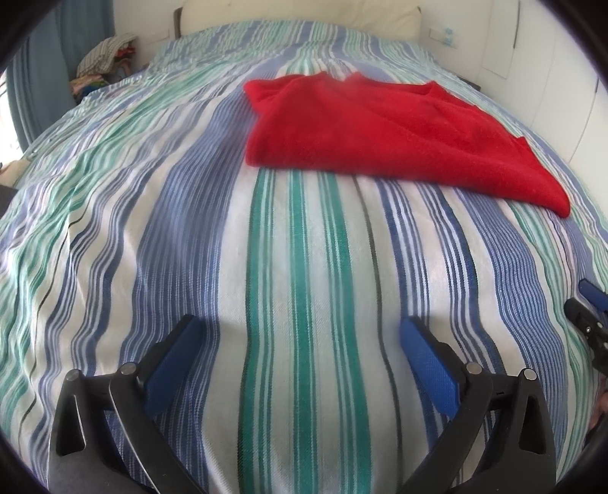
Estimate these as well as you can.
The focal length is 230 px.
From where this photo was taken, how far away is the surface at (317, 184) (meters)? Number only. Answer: 0.133
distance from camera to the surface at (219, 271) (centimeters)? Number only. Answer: 9.8
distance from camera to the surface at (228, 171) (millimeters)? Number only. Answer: 141
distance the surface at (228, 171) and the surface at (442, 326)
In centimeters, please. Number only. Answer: 14.8
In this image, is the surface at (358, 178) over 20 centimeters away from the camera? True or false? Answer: False.
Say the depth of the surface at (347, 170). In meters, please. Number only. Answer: 0.140
